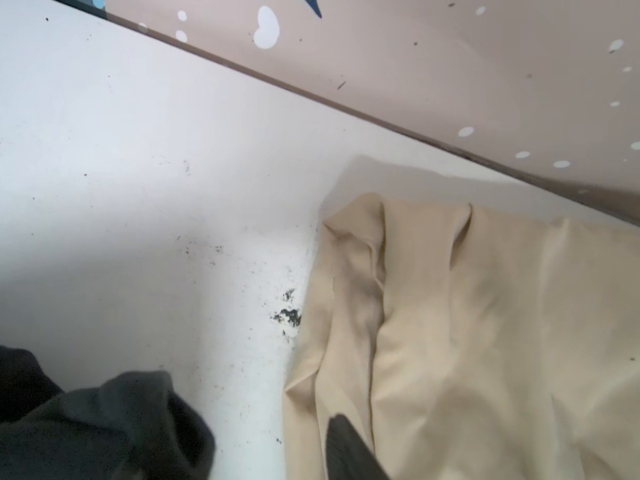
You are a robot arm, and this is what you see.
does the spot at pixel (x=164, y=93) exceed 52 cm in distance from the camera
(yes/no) No.
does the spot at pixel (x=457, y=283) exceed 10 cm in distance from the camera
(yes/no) Yes.
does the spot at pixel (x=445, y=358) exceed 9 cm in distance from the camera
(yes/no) Yes.
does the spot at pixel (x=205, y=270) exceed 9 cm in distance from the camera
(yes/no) Yes.
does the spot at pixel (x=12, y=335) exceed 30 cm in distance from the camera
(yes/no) No.
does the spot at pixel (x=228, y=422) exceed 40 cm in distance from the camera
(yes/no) No.
